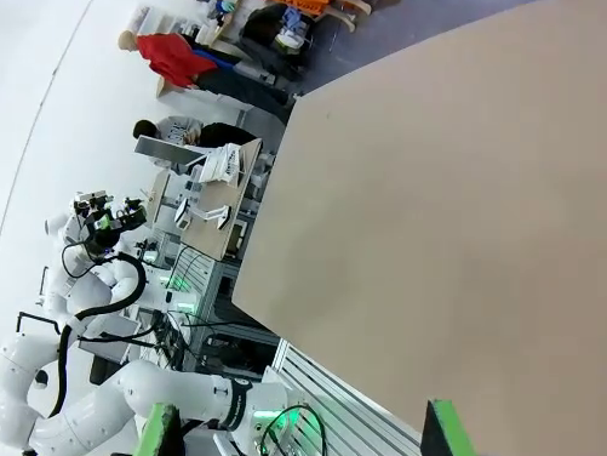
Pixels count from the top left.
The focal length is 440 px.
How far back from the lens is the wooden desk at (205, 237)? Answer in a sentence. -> Looking through the camera, the wooden desk at (205, 237) is about 2271 millimeters away.
